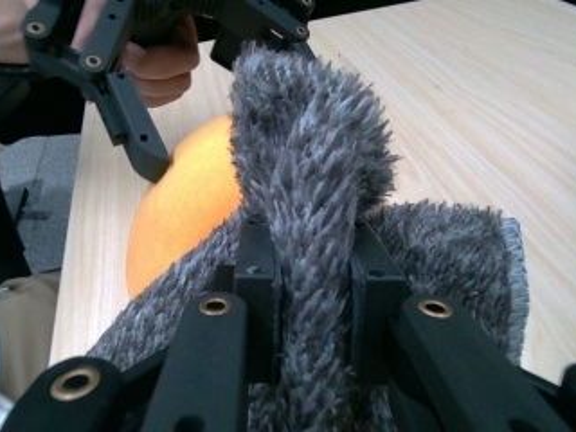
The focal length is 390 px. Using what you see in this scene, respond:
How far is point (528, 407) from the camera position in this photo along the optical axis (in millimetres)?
49

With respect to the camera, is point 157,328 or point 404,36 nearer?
point 157,328

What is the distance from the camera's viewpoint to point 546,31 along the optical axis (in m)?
0.465

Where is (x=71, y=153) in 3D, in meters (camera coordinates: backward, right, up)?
(-1.513, -0.874, 0.250)

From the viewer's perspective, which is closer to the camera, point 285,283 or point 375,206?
point 285,283

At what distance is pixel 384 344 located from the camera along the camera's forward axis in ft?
0.241

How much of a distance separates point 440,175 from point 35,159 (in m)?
1.664

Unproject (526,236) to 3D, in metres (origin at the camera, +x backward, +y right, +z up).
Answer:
(-0.252, 0.148, -0.013)

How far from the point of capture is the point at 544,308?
0.217 meters

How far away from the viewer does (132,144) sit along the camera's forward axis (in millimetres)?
146

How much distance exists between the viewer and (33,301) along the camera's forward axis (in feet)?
1.052

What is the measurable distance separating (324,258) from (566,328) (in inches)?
7.64

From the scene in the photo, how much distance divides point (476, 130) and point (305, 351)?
31.7 cm

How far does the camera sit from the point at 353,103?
3.45 inches

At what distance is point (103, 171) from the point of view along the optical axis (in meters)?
0.323

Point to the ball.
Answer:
[180, 202]

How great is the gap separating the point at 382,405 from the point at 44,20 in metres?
0.183

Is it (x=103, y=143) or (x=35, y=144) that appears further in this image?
(x=35, y=144)
